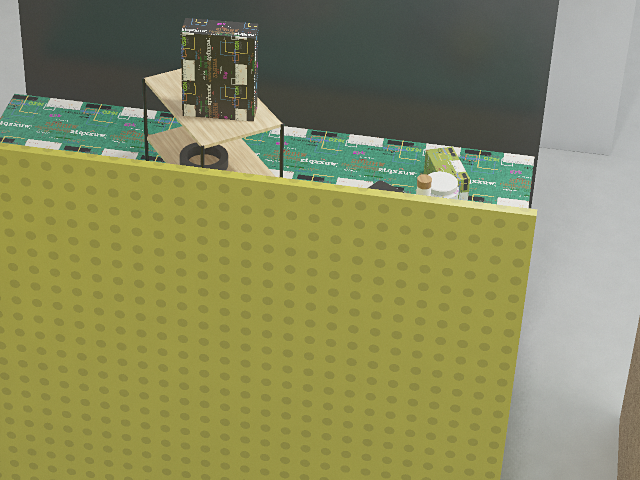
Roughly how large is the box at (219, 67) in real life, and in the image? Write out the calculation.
Physical size: about 21.3 cm
Edge pixels: (219, 21), (219, 118)
Apparent size = 118 - 21 = 97 px
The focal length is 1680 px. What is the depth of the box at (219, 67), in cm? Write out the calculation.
Depth = focal length * physical size / apparent size = 1680 * 21.3 / 97 = 368.9 cm
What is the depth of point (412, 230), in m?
3.068
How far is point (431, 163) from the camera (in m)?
3.880
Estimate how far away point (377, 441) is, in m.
3.404
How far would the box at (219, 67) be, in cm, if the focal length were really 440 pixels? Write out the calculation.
Depth = focal length * physical size / apparent size = 440 * 21.3 / 97 = 96.6 cm
